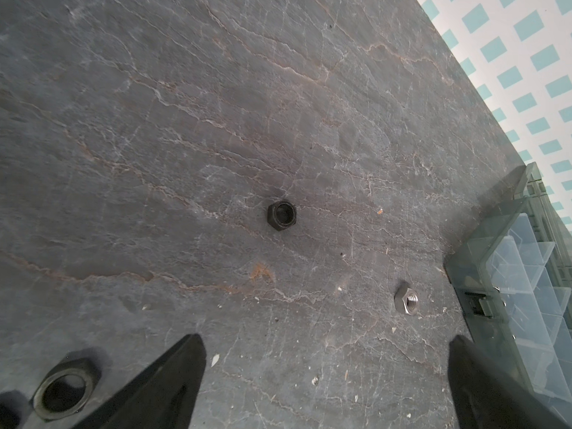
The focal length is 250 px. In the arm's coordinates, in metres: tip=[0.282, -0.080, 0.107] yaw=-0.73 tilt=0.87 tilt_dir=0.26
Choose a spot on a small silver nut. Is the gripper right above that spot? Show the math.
Small silver nut: at (405, 298)
Where the gripper would land: (244, 314)
Offset right in the image ≈ 0.154 m
Offset up in the image ≈ 0.001 m
Image right, in the arm's axes = (cos(yaw), sin(yaw)) = (cos(-0.73), sin(-0.73)) = (0.745, -0.667)
Image up, in the arm's axes = (-sin(yaw), cos(yaw)) = (0.667, 0.745)
Move = offset right · image right + offset up · image up = 0.154 · (0.745, -0.667) + 0.001 · (0.667, 0.745) = (0.115, -0.102) m
Goal = tip + move = (0.282, -0.080) + (0.115, -0.102) = (0.397, -0.182) m
Distance to move = √(0.115² + (-0.102)²) = 0.154 m
Lined up (within 0.02 m)? 0.154 ≥ 0.02, so no
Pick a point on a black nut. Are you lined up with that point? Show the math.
Black nut: at (280, 211)
Where the gripper would land: (244, 314)
Offset right in the image ≈ 0.022 m
Offset up in the image ≈ 0.071 m
Image right, in the arm's axes = (cos(yaw), sin(yaw)) = (cos(-0.73), sin(-0.73)) = (0.745, -0.667)
Image up, in the arm's axes = (-sin(yaw), cos(yaw)) = (0.667, 0.745)
Move = offset right · image right + offset up · image up = 0.022 · (0.745, -0.667) + 0.071 · (0.667, 0.745) = (0.064, 0.038) m
Goal = tip + move = (0.282, -0.080) + (0.064, 0.038) = (0.346, -0.042) m
Distance to move = √(0.064² + 0.038²) = 0.074 m
Lined up (within 0.02 m)? 0.074 ≥ 0.02, so no
